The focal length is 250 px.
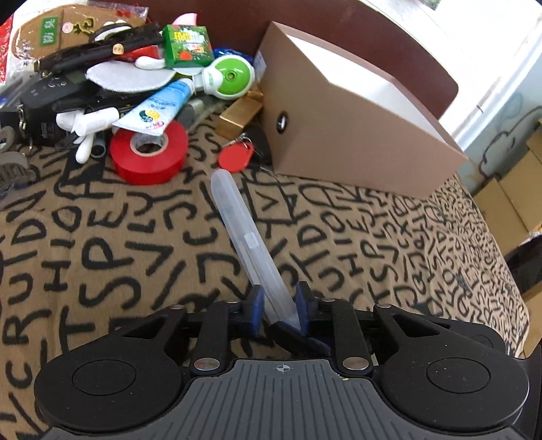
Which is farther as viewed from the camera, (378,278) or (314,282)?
(378,278)

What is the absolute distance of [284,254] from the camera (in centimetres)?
21.4

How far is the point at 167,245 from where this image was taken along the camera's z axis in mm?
172

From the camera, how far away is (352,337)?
0.236 feet

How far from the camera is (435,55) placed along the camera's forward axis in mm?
443

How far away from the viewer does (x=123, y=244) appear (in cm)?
15.6

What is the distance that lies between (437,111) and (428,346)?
0.726 m

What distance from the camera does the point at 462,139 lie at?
70.6cm

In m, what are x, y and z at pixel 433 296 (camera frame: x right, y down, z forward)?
(0.190, 0.083, 0.267)

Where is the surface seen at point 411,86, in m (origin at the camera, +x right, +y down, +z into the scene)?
(0.314, -0.346, 0.480)

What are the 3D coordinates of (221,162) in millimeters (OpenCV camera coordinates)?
(-59, -67, 242)

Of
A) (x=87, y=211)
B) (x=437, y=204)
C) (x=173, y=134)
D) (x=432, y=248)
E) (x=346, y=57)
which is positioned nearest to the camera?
(x=87, y=211)

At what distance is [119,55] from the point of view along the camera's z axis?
0.574ft

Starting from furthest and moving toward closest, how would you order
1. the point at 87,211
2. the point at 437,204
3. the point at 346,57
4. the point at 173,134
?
the point at 437,204, the point at 346,57, the point at 173,134, the point at 87,211

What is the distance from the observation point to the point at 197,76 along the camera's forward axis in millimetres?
268

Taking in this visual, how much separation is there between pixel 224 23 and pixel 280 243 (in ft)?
1.249

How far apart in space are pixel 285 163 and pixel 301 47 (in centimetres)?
27.6

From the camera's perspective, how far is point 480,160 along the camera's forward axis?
859 millimetres

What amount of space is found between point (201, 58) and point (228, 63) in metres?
0.036

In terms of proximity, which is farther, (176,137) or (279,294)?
(176,137)

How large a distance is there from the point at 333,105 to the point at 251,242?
14.7 centimetres

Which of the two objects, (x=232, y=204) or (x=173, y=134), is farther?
(x=173, y=134)

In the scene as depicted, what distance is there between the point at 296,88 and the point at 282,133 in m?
0.052
